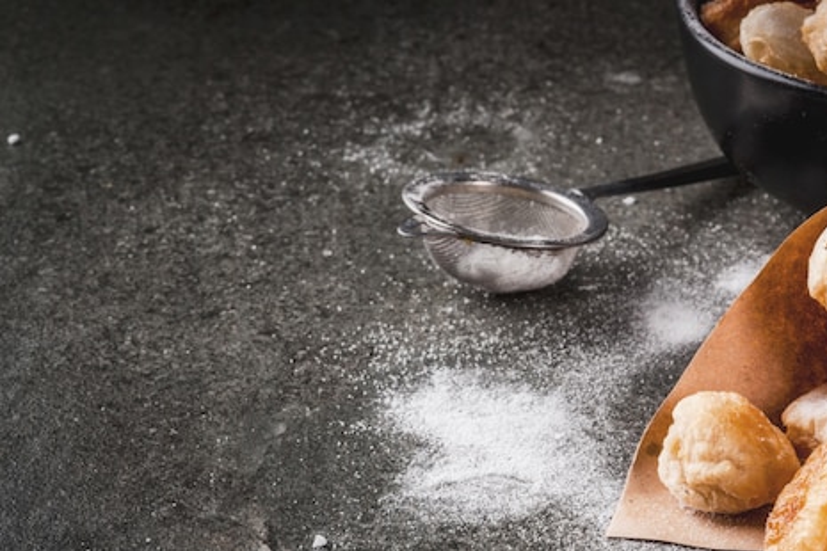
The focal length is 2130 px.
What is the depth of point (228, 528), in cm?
65.7
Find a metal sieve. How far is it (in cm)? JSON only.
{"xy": [520, 223], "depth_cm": 80.0}
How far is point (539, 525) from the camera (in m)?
0.655
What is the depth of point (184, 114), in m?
0.931
